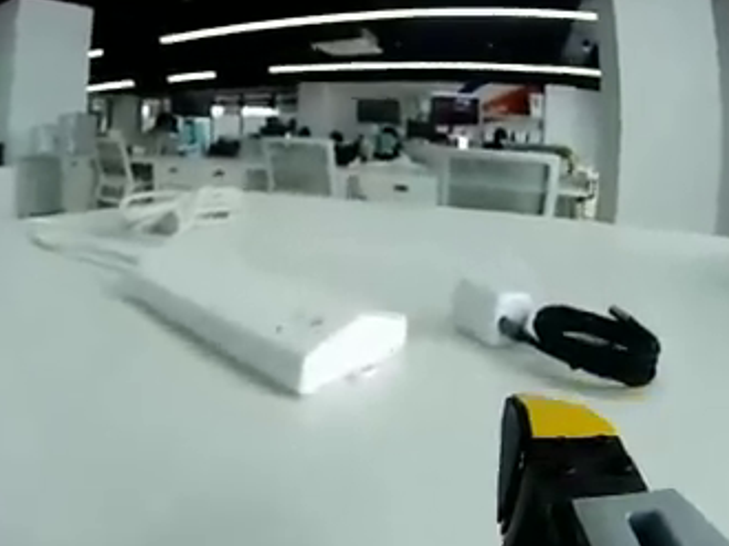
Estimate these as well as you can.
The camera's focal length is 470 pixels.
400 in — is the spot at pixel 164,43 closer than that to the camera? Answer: yes
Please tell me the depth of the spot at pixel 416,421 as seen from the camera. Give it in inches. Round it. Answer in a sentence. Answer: Looking through the camera, the spot at pixel 416,421 is about 9 in away.
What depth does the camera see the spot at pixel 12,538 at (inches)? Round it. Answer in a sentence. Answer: Relative to the camera, the spot at pixel 12,538 sits at a depth of 4 in.
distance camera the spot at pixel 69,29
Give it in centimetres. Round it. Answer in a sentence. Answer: The distance between the lens and the spot at pixel 69,29 is 364 cm.
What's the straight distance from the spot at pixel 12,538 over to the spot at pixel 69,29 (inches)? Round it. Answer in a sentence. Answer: The 3D distance between the spot at pixel 12,538 and the spot at pixel 69,29 comes to 207 in.
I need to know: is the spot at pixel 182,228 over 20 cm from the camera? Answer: yes
